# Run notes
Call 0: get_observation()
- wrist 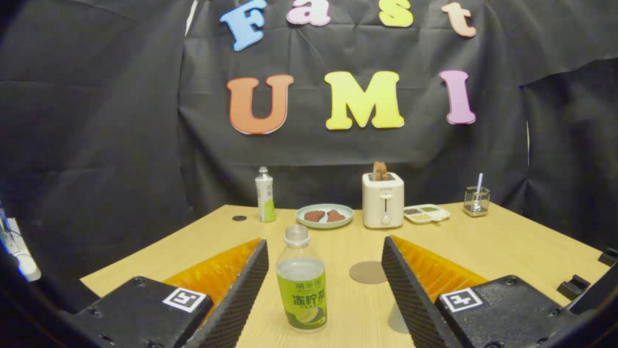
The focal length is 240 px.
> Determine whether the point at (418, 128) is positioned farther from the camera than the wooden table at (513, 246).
yep
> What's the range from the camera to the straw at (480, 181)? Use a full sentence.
Along the camera's viewing axis, the straw at (480, 181) is 70.6 centimetres out.
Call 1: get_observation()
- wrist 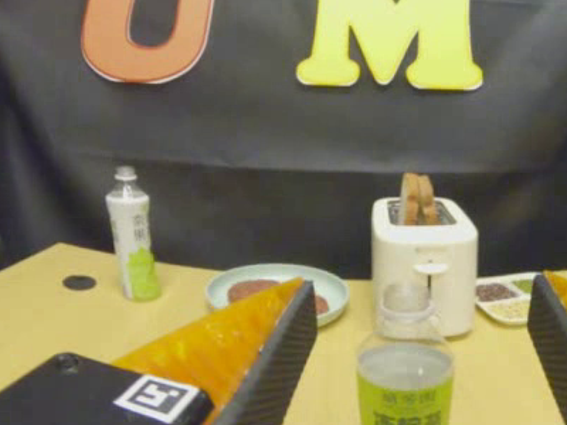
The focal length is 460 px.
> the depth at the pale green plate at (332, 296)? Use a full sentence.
From the lens, the pale green plate at (332, 296) is about 66.8 centimetres away.
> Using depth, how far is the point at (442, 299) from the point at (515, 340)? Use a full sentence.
As the crow flies, the point at (442, 299) to the point at (515, 340) is 12.0 centimetres.
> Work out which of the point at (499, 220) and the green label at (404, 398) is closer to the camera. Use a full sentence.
Of the point at (499, 220) and the green label at (404, 398), nearest the camera position is the green label at (404, 398).
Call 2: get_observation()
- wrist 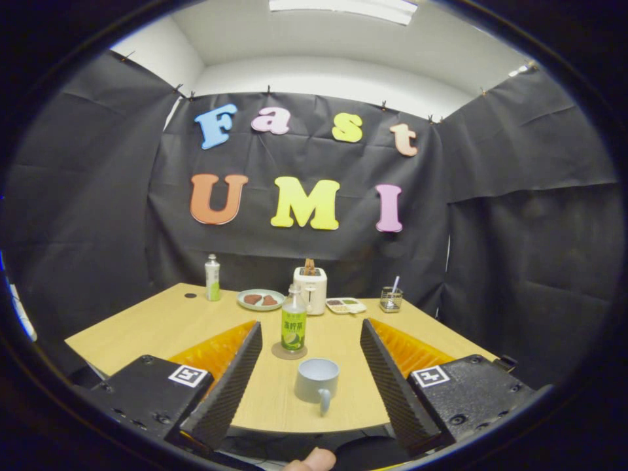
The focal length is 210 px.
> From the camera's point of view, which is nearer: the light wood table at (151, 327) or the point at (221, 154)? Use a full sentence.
Between the light wood table at (151, 327) and the point at (221, 154), the one closer to the camera is the light wood table at (151, 327).
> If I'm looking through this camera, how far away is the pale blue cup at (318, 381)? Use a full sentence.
By my estimate, the pale blue cup at (318, 381) is 26.3 centimetres from the camera.
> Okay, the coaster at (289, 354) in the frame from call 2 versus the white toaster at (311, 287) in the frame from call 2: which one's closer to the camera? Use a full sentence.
Between the white toaster at (311, 287) in the frame from call 2 and the coaster at (289, 354) in the frame from call 2, the nearer to the camera turns out to be the coaster.
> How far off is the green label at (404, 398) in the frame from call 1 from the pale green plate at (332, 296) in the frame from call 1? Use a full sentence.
A straight line from the pale green plate at (332, 296) in the frame from call 1 to the green label at (404, 398) in the frame from call 1 would be 41.3 centimetres long.
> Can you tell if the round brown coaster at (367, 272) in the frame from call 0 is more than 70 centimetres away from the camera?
nope
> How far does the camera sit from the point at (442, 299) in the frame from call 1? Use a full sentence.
The camera depth at the point at (442, 299) in the frame from call 1 is 51.3 centimetres.
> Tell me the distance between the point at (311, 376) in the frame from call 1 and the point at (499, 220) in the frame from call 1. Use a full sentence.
In the real scene, the point at (311, 376) in the frame from call 1 and the point at (499, 220) in the frame from call 1 are separated by 52.7 centimetres, point to point.
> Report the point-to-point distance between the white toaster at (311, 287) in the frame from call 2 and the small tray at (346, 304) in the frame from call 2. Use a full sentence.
The Euclidean distance from the white toaster at (311, 287) in the frame from call 2 to the small tray at (346, 304) in the frame from call 2 measures 21.5 centimetres.
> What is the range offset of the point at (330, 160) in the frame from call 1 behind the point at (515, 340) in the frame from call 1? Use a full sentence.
Along the depth axis, the point at (330, 160) in the frame from call 1 lies beyond the point at (515, 340) in the frame from call 1 by 29.0 centimetres.
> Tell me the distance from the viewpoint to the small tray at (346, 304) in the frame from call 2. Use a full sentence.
The small tray at (346, 304) in the frame from call 2 has a depth from the camera of 83.9 centimetres.
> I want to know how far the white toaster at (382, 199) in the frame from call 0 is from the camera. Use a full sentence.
The white toaster at (382, 199) in the frame from call 0 sits 67.3 centimetres from the camera.
